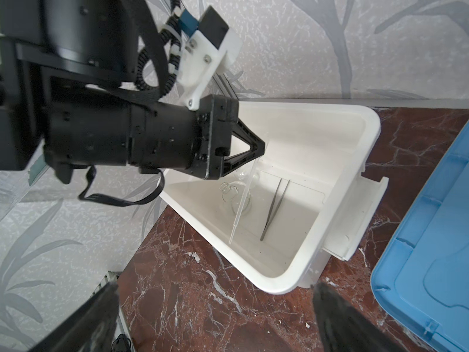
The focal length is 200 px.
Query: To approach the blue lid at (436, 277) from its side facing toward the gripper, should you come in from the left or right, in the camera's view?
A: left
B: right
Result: A
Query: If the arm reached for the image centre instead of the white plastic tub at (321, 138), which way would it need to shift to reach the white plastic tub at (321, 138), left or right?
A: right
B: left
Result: A
